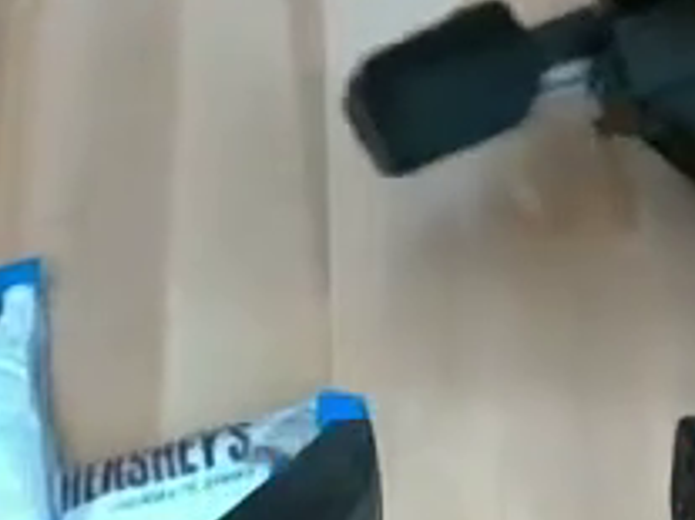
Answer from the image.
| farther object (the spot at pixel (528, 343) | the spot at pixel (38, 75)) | spot at pixel (38, 75) |
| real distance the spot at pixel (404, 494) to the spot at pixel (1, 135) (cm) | 17 |
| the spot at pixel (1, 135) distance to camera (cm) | 35 |
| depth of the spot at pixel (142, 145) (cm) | 34 |
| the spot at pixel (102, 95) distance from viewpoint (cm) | 35 |
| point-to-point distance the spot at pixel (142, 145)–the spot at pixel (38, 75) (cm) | 5 |
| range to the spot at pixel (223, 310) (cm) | 31 |
